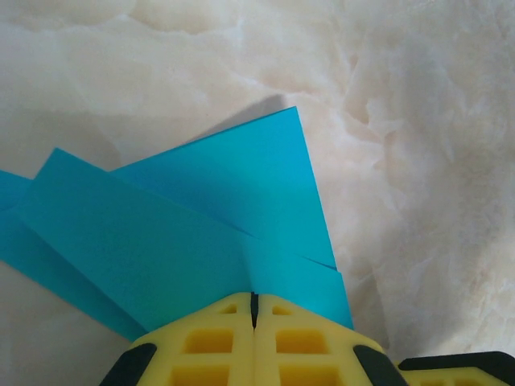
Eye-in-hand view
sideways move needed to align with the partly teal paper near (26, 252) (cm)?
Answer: 4.8cm to the left.
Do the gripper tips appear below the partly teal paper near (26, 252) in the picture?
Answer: Yes.
